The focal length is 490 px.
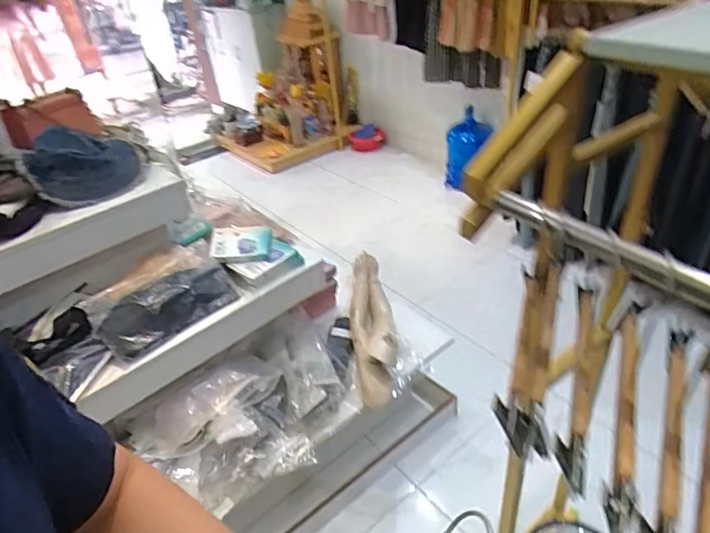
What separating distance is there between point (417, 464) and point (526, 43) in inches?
70.00

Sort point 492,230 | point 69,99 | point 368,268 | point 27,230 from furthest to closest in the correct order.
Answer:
point 492,230 → point 368,268 → point 69,99 → point 27,230

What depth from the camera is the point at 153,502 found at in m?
0.347

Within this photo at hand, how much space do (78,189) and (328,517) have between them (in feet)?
3.634

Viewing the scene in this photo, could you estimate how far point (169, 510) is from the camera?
34.6cm

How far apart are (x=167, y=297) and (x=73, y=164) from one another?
0.402 m

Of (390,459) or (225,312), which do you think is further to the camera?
(390,459)

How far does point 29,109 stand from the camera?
1.300 meters

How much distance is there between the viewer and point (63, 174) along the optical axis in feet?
3.818

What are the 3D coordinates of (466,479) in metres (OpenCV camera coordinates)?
(0.329, 0.629, 1.441)

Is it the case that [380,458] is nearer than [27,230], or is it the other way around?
[27,230]

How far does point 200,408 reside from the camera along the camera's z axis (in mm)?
1204

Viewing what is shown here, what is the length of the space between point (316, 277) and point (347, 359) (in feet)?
0.871

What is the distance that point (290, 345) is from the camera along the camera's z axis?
141.8cm

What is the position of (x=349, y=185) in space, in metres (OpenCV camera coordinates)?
(-0.033, -0.493, 2.956)

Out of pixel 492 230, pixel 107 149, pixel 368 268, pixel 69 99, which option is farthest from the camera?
pixel 492 230

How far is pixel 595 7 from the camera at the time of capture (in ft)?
5.935

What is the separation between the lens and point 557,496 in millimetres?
1100

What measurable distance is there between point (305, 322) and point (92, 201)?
0.637 meters

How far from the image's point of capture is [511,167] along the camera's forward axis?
520 millimetres

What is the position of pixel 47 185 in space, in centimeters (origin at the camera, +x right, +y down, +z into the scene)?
(-71.8, -19.0, 114.0)

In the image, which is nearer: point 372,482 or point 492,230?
point 372,482

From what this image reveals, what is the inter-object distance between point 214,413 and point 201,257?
418mm
